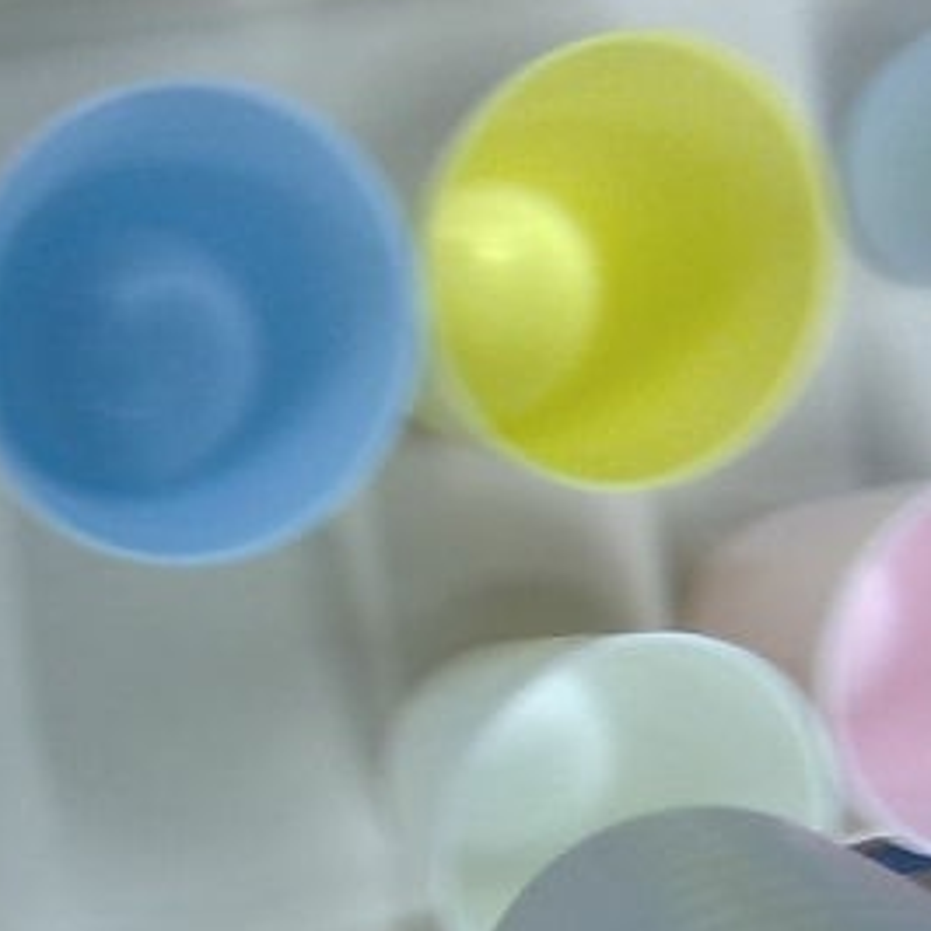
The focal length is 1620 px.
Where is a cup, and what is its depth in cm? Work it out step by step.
Location: (190, 278)
Opposite edges: (185, 82), (185, 561)
Apparent size = 561 - 82 = 479 px
Actual size ≈ 9.0 cm
Depth = focal length * actual size / apparent size = 1620 * 9.0 / 479 = 30.4 cm
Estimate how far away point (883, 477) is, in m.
0.442
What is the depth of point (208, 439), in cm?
34.3
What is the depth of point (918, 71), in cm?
37.7
